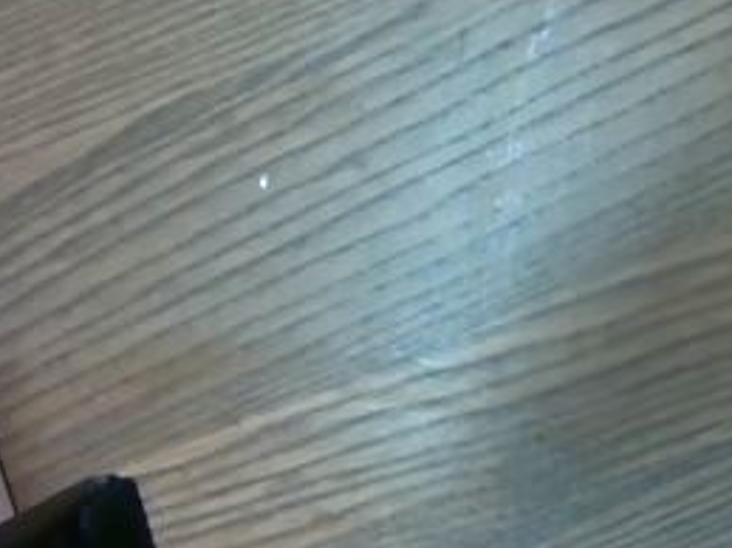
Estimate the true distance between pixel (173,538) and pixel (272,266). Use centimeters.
Approx. 10.7 cm.
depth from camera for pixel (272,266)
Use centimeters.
Approx. 35.3 cm.
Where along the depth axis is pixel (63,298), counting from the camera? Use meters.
Approx. 0.373 m.
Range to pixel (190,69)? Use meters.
Approx. 0.355 m.
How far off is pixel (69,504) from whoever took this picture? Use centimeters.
Approx. 9.6 cm.
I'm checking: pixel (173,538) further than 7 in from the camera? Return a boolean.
True
